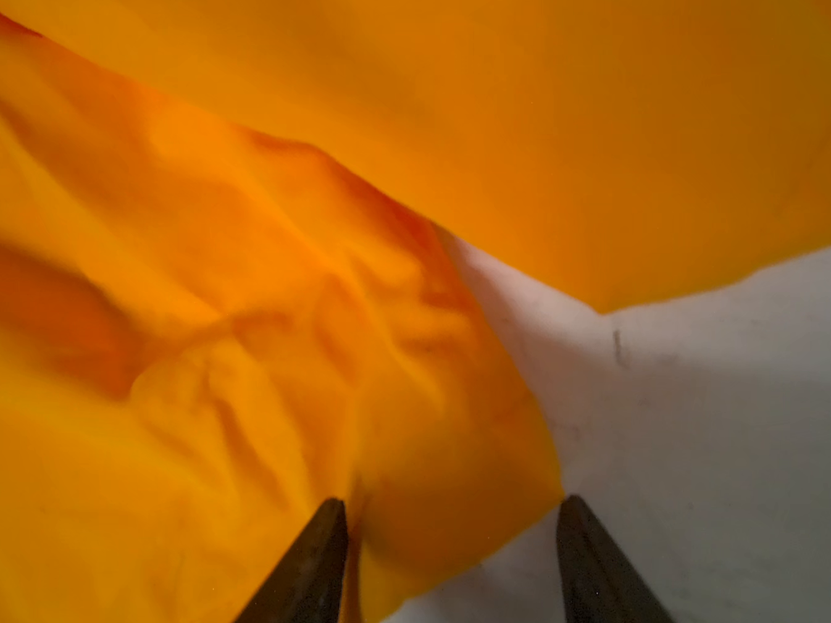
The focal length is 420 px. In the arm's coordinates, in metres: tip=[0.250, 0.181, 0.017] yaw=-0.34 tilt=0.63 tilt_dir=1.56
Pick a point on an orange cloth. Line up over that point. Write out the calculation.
Orange cloth: at (247, 238)
Going straight down, the gripper lands at: (447, 518)
Offset right in the picture ≈ -0.050 m
Offset up in the picture ≈ 0.062 m
Picture right, in the arm's axes = (cos(yaw), sin(yaw)) = (cos(-0.34), sin(-0.34)) = (0.943, -0.333)
Picture up, in the arm's axes = (-sin(yaw), cos(yaw)) = (0.333, 0.943)
Move = offset right × picture right + offset up × picture up = -0.050 × (0.943, -0.333) + 0.062 × (0.333, 0.943) = (-0.027, 0.075) m
Goal = tip + move = (0.250, 0.181) + (-0.027, 0.075) = (0.223, 0.256) m
Distance to move = √((-0.027)² + 0.075²) = 0.080 m
Lined up already (within 0.02 m)? 0.080 ≥ 0.02, so no
